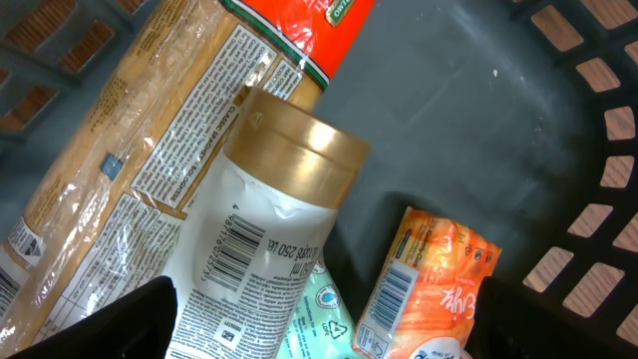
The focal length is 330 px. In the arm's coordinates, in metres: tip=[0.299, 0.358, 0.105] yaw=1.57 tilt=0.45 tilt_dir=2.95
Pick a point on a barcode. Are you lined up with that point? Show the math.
Barcode: at (244, 235)
Where the gripper would land: (312, 272)
Offset right in the image ~ -0.023 m
Offset up in the image ~ 0.015 m
Image right, in the arm's axes = (cos(yaw), sin(yaw)) = (cos(1.57), sin(1.57)) = (0.001, 1.000)
Image up, in the arm's axes = (-sin(yaw), cos(yaw)) = (-1.000, 0.001)
Move = offset right * image right + offset up * image up = -0.023 * (0.001, 1.000) + 0.015 * (-1.000, 0.001) = (-0.015, -0.023) m
Goal = tip + move = (0.299, 0.358) + (-0.015, -0.023) = (0.284, 0.335) m
Distance to move = sqrt((-0.015)**2 + (-0.023)**2) = 0.027 m
Lined up (within 0.02 m)? 0.027 >= 0.02, so no
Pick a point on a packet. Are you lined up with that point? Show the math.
Packet: at (415, 324)
Where the gripper would land: (312, 272)
Offset right in the image ~ 0.047 m
Offset up in the image ~ -0.029 m
Image right, in the arm's axes = (cos(yaw), sin(yaw)) = (cos(1.57), sin(1.57)) = (0.001, 1.000)
Image up, in the arm's axes = (-sin(yaw), cos(yaw)) = (-1.000, 0.001)
Move = offset right * image right + offset up * image up = 0.047 * (0.001, 1.000) + (-0.029) * (-1.000, 0.001) = (0.029, 0.047) m
Goal = tip + move = (0.299, 0.358) + (0.029, 0.047) = (0.328, 0.405) m
Distance to move = sqrt(0.029**2 + 0.047**2) = 0.055 m
Lined up (within 0.02 m)? 0.055 >= 0.02, so no
